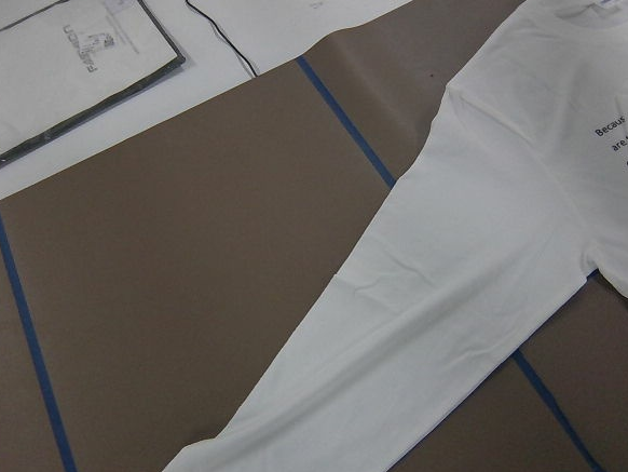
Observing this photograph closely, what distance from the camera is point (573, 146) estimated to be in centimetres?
54.7

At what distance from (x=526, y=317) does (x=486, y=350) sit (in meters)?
0.051

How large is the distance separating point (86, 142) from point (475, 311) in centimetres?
58.7

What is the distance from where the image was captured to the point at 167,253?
531 mm

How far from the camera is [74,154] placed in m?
0.726

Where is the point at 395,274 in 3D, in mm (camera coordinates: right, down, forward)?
(81, 39, 501)

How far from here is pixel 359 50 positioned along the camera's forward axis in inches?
24.71

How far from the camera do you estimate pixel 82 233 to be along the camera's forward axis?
1.800 ft

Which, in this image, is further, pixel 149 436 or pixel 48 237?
pixel 48 237

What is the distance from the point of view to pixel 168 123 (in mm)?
602

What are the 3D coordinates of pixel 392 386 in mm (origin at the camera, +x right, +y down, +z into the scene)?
(72, 137, 457)

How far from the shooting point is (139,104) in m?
0.755

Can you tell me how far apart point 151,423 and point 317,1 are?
67.5 cm

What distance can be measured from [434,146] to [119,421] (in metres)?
0.427

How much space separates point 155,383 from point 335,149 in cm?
31.0

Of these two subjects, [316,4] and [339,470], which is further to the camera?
[316,4]

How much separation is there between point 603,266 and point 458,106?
23.1 cm

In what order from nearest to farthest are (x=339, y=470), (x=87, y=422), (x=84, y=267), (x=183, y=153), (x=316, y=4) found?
1. (x=339, y=470)
2. (x=87, y=422)
3. (x=84, y=267)
4. (x=183, y=153)
5. (x=316, y=4)

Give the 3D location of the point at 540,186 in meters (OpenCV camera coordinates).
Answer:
(0.238, -0.052, 0.530)

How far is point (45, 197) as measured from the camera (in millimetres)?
573

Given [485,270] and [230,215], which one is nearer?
[485,270]

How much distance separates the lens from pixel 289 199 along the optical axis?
547mm

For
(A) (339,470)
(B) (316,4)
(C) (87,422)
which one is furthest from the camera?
(B) (316,4)
